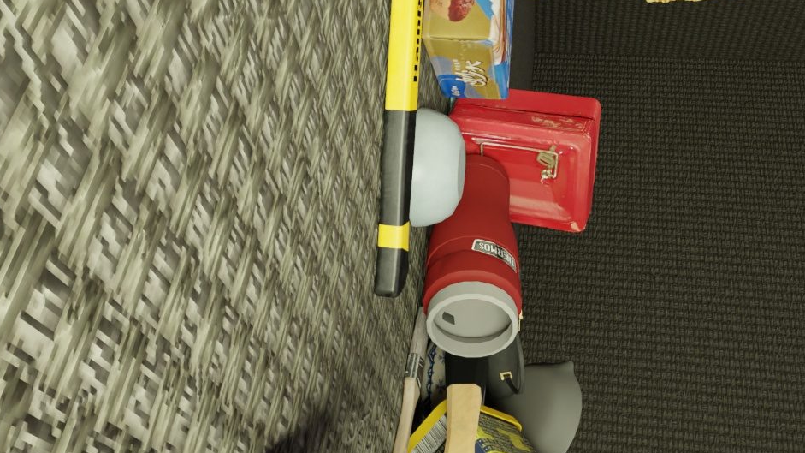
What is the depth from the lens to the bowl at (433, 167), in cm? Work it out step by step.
Opposite edges: (433, 109), (425, 226)
Actual size across the line of sight ≈ 10.3 cm
Size in pixels = sqrt((433 - 425)^2 + (226 - 109)^2) = 117 px
Focal length ≈ 780 px
Distance from the camera = focal length * actual size / size in pixels = 780 * 10.3 / 117 = 68.7 cm
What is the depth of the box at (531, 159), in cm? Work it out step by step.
Opposite edges: (450, 114), (601, 114)
Actual size across the line of sight ≈ 16.2 cm
Size in pixels = 601 - 450 = 151 px
Distance from the camera = focal length * actual size / size in pixels = 780 * 16.2 / 151 = 83.7 cm
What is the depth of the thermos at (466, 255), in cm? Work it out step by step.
Opposite edges: (486, 156), (467, 358)
Actual size across the line of sight ≈ 19.0 cm
Size in pixels = sqrt((486 - 467)^2 + (358 - 156)^2) = 203 px
Distance from the camera = focal length * actual size / size in pixels = 780 * 19.0 / 203 = 73.0 cm
